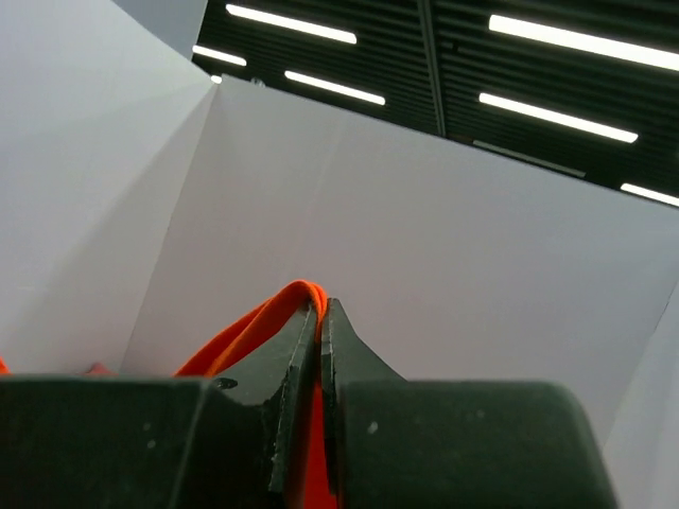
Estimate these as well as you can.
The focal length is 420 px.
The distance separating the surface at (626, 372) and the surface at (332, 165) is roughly 0.811 m.
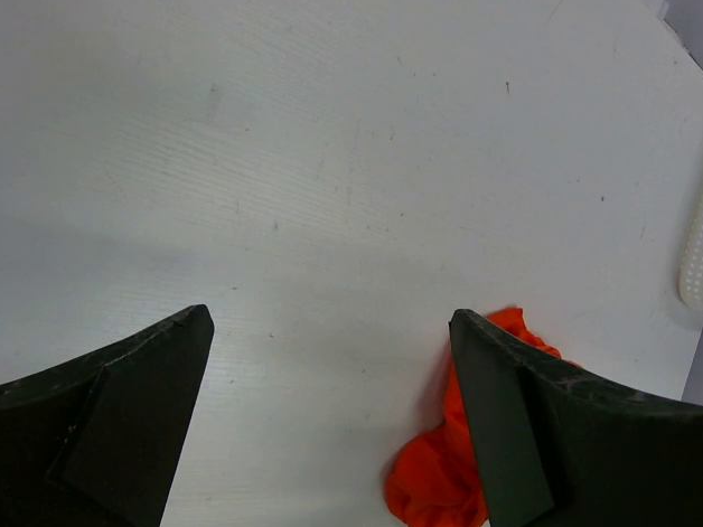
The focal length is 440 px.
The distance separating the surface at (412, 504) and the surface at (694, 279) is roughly 0.524 m.
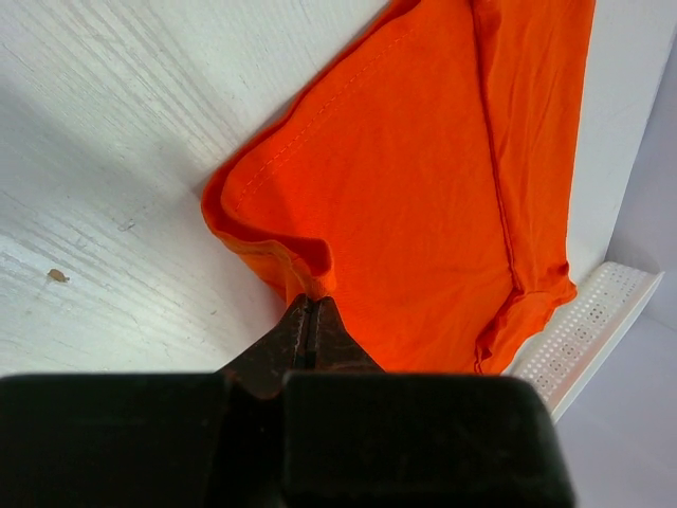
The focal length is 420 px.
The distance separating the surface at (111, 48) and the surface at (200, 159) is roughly 0.046 m.
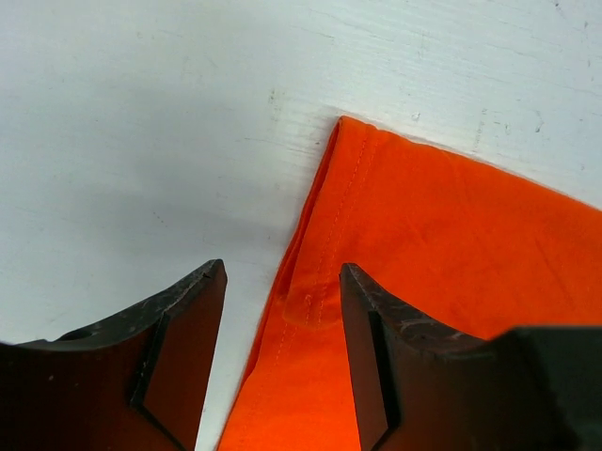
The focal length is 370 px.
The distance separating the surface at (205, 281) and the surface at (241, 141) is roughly 0.088 m.
